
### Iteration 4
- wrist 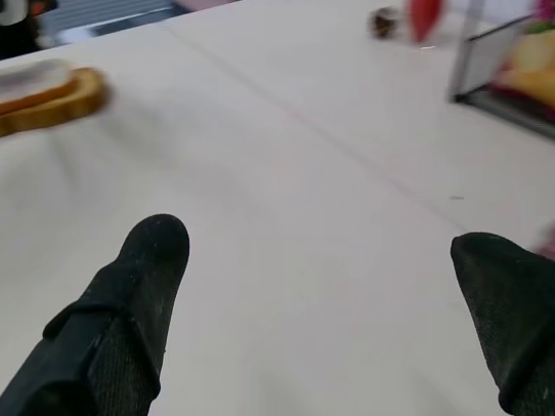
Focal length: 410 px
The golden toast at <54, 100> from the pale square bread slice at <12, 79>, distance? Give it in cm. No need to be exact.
About 8 centimetres.
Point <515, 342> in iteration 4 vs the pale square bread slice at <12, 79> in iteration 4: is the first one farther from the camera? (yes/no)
No.
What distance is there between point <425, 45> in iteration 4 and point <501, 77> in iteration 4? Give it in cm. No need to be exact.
About 20 centimetres.

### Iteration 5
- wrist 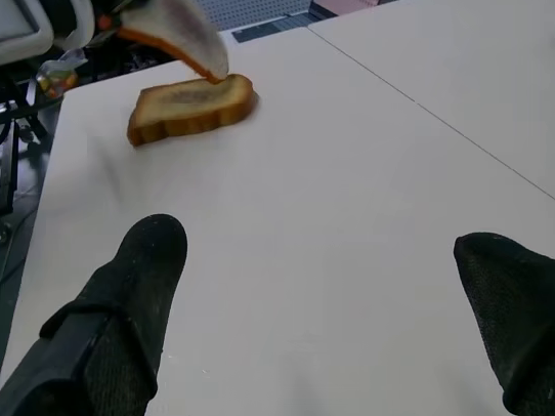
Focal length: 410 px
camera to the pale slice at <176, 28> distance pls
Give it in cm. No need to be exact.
About 40 centimetres.
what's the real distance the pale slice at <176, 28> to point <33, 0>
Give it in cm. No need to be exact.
About 14 centimetres.
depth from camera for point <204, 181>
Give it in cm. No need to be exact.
About 37 centimetres.
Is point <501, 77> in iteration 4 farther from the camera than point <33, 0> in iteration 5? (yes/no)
Yes.
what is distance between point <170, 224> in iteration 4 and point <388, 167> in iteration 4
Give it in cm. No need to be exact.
About 30 centimetres.
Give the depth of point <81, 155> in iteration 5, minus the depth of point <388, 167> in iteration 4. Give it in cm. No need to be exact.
9 centimetres.
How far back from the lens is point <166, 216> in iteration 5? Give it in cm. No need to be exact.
About 10 centimetres.
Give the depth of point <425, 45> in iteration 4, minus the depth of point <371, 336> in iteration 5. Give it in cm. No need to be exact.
34 centimetres.
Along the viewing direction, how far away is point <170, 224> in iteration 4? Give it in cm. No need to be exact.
About 10 centimetres.
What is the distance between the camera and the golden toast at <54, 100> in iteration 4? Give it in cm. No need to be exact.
About 45 centimetres.
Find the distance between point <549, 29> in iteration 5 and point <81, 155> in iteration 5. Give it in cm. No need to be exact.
About 58 centimetres.
